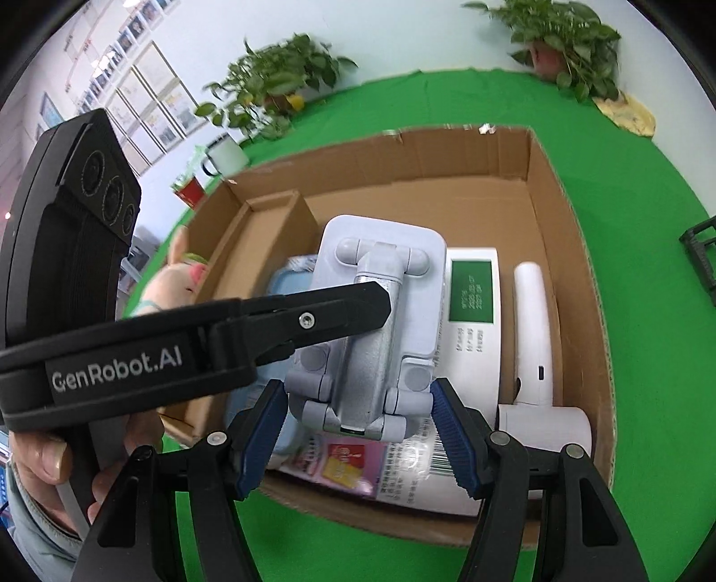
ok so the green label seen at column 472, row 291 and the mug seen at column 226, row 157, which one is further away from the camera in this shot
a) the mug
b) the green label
a)

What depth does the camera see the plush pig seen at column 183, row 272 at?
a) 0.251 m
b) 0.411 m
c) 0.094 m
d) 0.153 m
a)

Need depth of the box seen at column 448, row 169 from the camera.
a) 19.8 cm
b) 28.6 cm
b)

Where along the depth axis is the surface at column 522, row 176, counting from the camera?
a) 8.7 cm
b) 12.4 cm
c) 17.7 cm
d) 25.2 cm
d)

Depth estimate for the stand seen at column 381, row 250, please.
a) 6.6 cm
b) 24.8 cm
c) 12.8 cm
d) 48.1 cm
c)

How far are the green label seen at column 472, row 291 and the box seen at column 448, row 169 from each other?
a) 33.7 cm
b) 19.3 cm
b)

